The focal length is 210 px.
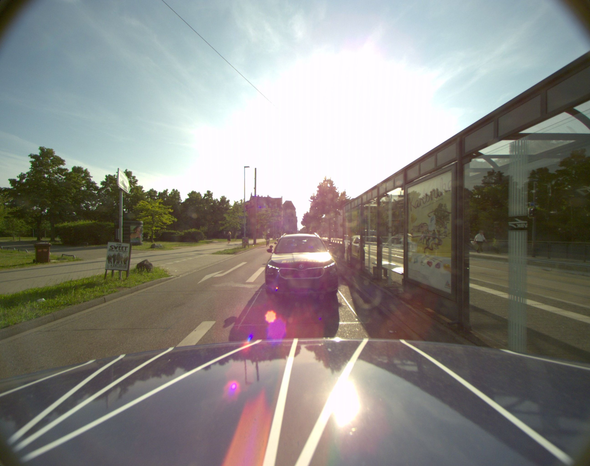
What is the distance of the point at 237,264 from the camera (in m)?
11.5

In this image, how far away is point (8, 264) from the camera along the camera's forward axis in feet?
32.3

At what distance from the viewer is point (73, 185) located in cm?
3297

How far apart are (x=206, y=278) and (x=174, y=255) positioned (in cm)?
848

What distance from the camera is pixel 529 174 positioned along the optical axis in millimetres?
1862

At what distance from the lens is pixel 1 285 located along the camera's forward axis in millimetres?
6161

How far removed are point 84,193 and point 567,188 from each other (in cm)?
6505

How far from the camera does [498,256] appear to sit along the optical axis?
13.8m

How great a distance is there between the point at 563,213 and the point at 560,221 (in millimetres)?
6299

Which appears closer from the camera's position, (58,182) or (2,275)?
(2,275)

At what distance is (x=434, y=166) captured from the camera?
3.14 m

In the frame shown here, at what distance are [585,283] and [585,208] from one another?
19.2 meters

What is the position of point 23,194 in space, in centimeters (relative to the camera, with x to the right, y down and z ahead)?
(-3574, -529, 2717)

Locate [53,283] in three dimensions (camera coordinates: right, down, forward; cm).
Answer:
(-768, 152, 657)

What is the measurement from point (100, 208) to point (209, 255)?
3585 cm

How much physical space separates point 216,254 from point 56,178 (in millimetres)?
37550

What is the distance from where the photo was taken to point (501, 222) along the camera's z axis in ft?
72.4

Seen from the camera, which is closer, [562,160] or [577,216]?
[562,160]

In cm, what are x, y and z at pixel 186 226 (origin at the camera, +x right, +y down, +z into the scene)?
(-2604, -221, 4898)

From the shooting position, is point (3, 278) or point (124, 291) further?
point (3, 278)

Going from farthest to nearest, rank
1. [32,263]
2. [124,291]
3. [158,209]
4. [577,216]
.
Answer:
1. [158,209]
2. [577,216]
3. [32,263]
4. [124,291]

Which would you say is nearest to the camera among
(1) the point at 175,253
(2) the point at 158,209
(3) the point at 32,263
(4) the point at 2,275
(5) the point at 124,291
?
(5) the point at 124,291

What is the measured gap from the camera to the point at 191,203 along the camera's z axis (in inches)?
1973
